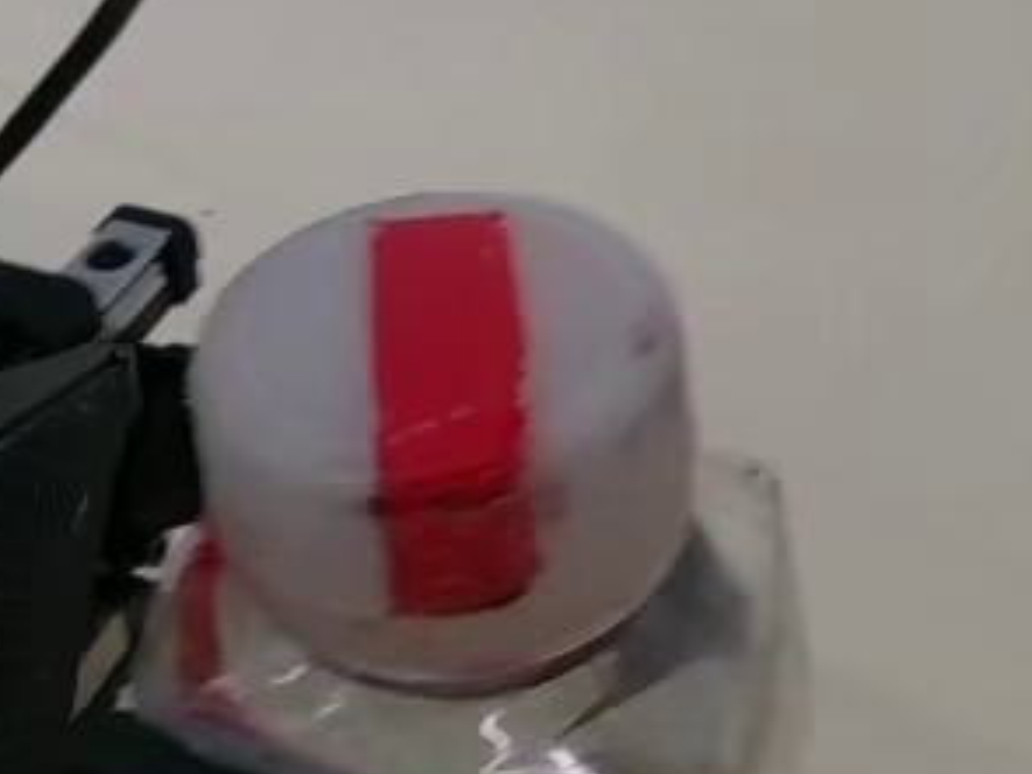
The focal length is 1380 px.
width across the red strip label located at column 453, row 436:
0.01 m
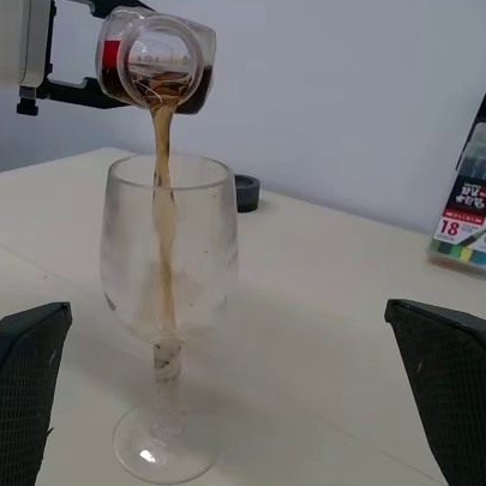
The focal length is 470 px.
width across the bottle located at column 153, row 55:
0.05 m
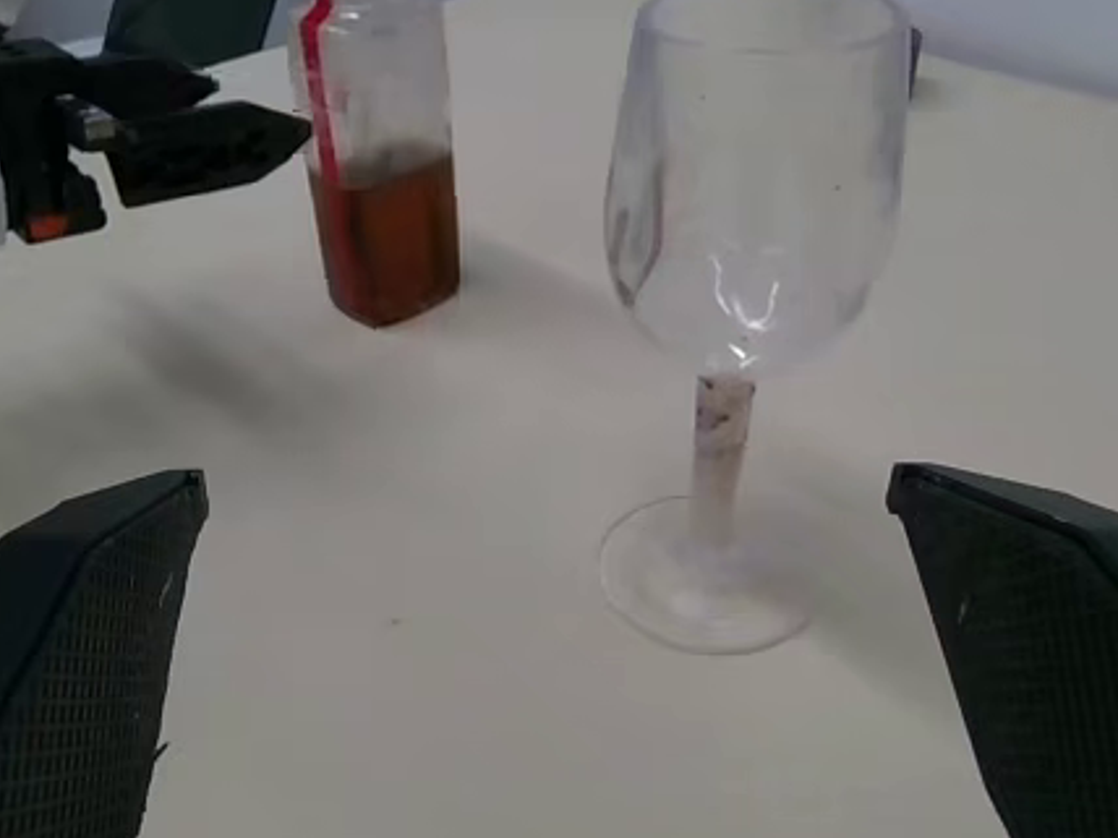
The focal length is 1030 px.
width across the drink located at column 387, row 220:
0.06 m
